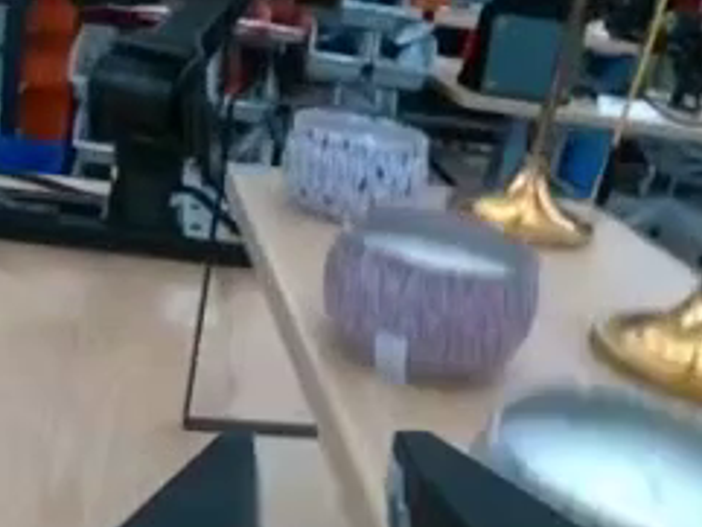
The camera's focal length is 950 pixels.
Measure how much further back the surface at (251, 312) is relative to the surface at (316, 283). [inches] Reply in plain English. About 13.2 in further away.
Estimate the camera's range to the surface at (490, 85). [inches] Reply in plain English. Roughly 92.6 in.
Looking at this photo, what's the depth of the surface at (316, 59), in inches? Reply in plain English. I'd say 90.5 in.
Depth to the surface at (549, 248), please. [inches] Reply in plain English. Approximately 16.8 in.
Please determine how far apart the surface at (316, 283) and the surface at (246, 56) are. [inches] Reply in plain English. Estimated: 81.0 in.
